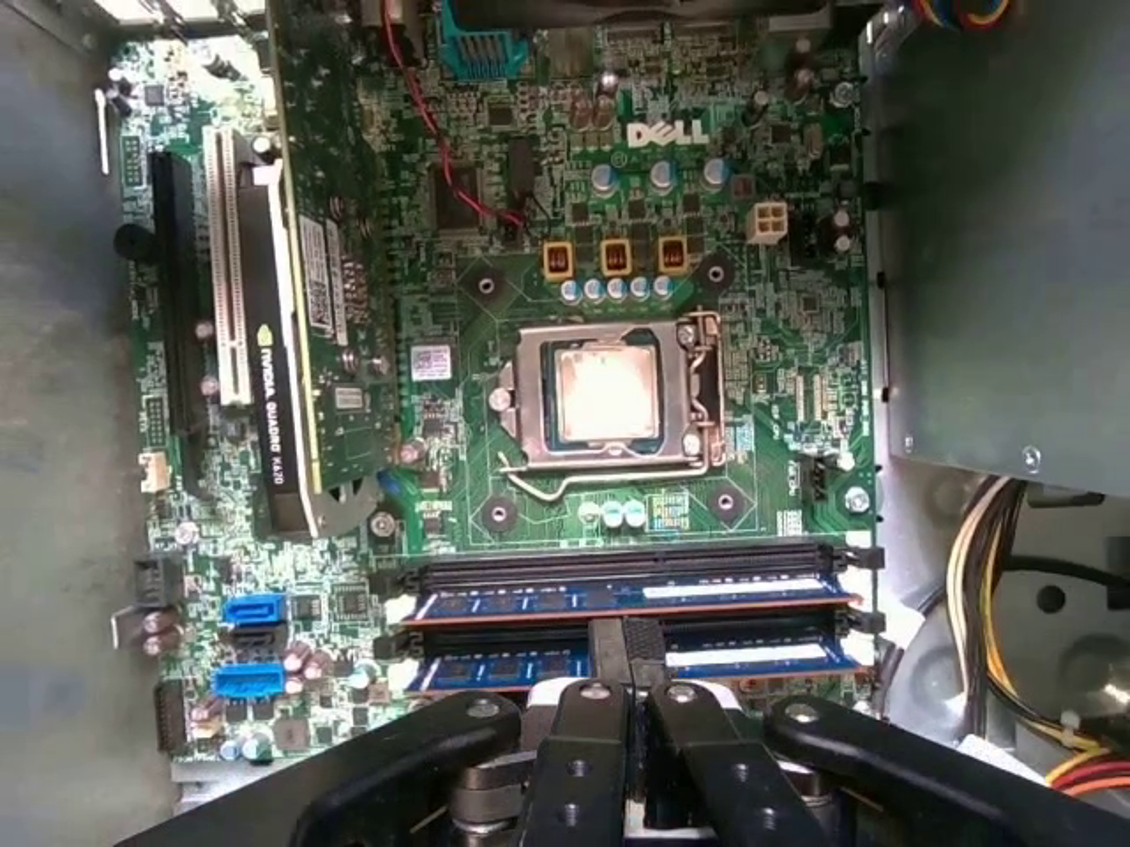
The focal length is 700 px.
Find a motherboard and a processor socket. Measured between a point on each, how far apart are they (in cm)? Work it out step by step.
Motherboard: pixel (548, 313), depth ≈ 22.8 cm
Processor socket: pixel (597, 396), depth ≈ 22.5 cm
Difference in the image plane ≈ 3.2 cm
Depth difference = 22.8 − 22.5 = 0.3 cm
Total distance = √(difference in the image plane² + depth difference²) = √(3.2² + 0.3²) = 3.2 cm
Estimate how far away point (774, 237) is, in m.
0.219
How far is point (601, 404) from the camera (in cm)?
22.5
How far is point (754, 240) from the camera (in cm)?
22.3
